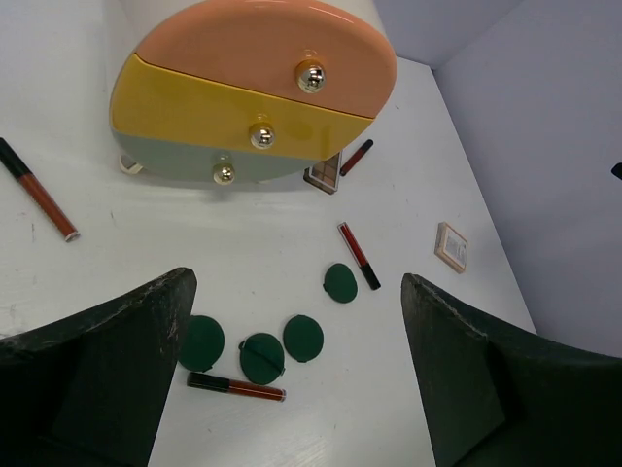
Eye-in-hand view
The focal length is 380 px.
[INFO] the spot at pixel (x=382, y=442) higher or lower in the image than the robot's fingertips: lower
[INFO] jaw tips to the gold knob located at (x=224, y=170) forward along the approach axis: 8.2 inches
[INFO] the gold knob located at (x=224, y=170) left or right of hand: left
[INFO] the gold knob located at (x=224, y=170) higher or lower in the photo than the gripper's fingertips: higher
